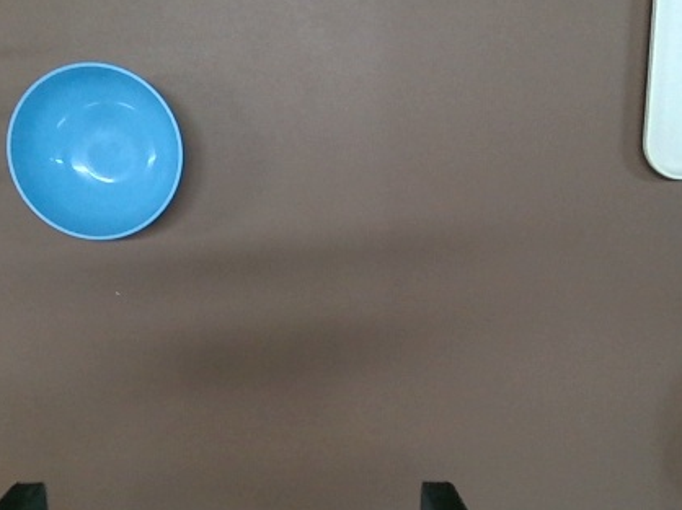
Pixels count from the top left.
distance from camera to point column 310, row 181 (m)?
0.537 meters
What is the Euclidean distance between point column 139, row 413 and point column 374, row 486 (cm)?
23.1 centimeters
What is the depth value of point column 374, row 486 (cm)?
60.0 centimeters
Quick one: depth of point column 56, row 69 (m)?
0.496 meters
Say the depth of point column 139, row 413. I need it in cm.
56.1 centimeters
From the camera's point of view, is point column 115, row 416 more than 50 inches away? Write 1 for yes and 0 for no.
0
